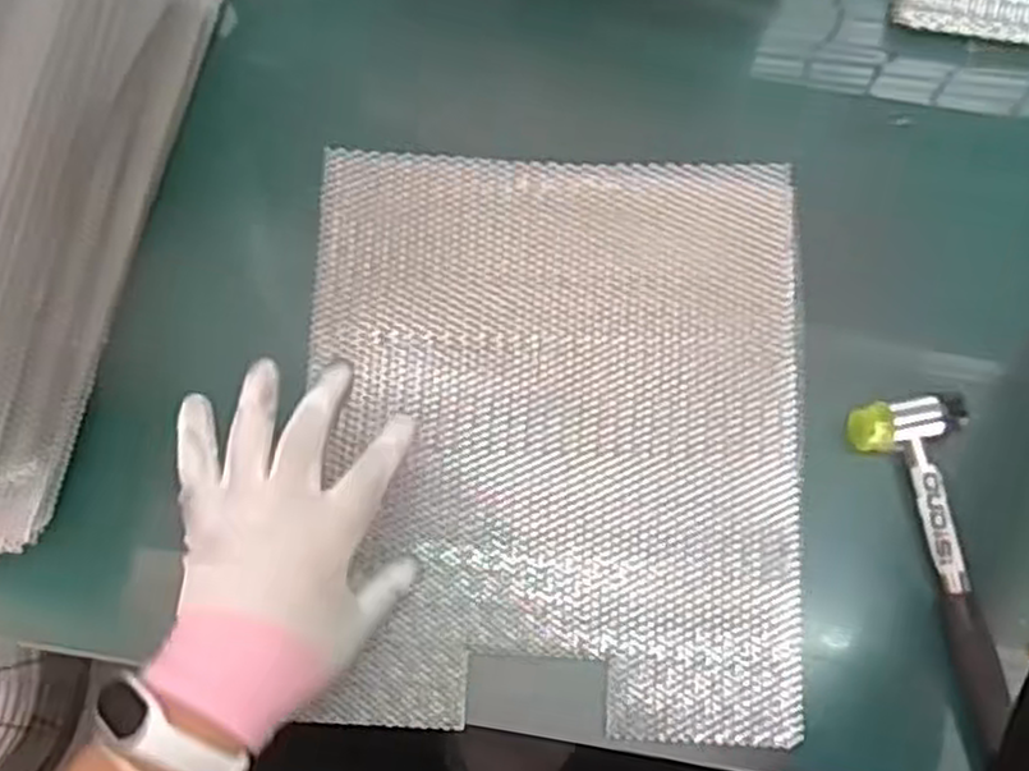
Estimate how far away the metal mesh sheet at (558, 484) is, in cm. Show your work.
Edge pixels: (554, 163), (554, 741)
Real size ≈ 32.2 cm
Apparent size = 741 - 163 = 578 px
Focal length ≈ 970 px
Distance = focal length · real size / apparent size = 970 · 32.2 / 578 = 54.0 cm
